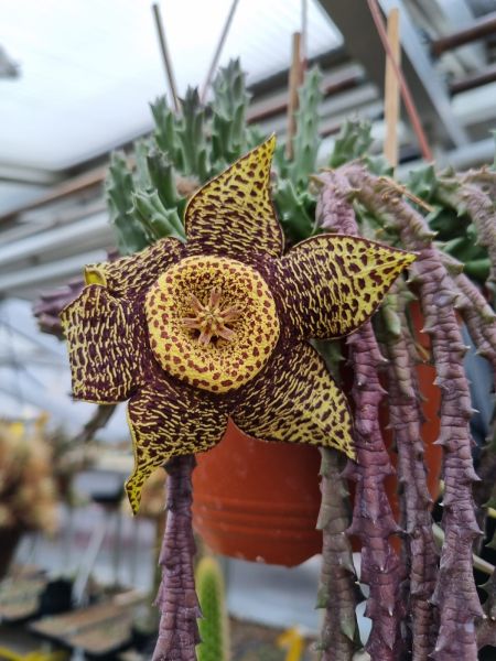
Is the star-shaped flower nearer the camera than the wooden stake @ column 392, row 90, or is it the reverse? The star-shaped flower.
Is the orange terracotta pot @ column 283, row 487 nearer the camera than the hanging succulent stem @ column 452, row 414, or is it the reverse? The hanging succulent stem.
How wide do my fingers need to spread to hold the purple succulent stem @ column 369, row 461, in cm? 1.4 cm.
Set the gripper width for the wooden stake @ column 392, row 90: how wide is it, in cm? 0.7 cm.
Check the length of the orange terracotta pot @ column 283, row 487. Use cm. 12.0 cm.
Please work out how wide the star-shaped flower is. Use cm. 12.6 cm.
